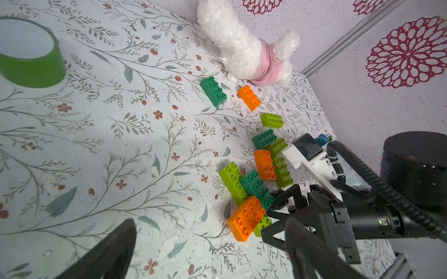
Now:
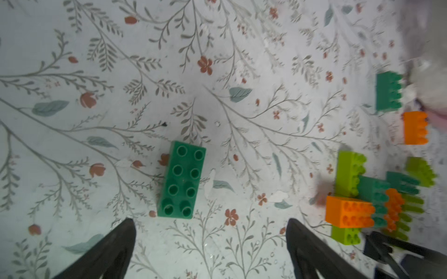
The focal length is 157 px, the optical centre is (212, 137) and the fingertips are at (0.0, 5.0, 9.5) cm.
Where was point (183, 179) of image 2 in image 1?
out of view
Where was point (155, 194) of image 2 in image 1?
out of view
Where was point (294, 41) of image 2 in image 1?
[103, 113]
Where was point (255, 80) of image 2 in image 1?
[76, 175]
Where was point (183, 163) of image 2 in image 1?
out of view
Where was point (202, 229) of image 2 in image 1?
out of view
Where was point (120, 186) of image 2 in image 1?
out of view
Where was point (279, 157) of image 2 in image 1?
[147, 215]
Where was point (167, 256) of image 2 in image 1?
out of view
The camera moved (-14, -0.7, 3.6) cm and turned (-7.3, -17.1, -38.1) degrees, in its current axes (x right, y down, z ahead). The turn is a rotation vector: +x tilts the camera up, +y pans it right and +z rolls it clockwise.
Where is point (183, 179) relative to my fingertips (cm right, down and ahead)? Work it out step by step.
In image 1: out of view, so can't triangulate
Estimated depth ≈ 13.7 cm
Right of the camera ≈ -2.5 cm
Down from the camera ≈ 3.4 cm
From the fingertips = (right, down, depth) - fingertips = (-2.5, 3.4, 13.7) - (0.0, 5.0, 9.5) = (-2.5, -1.6, 4.2) cm
If I closed now, would that point be between the fingertips? no
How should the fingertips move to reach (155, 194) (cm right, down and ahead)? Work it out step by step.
In image 1: out of view, so can't triangulate
Estimated depth ≈ 14.8 cm
Right of the camera ≈ -5.4 cm
Down from the camera ≈ 5.0 cm
From the fingertips = (right, down, depth) - fingertips = (-5.4, 5.0, 14.8) - (0.0, 5.0, 9.5) = (-5.4, 0.0, 5.3) cm
If I closed now, would that point be between the fingertips? no
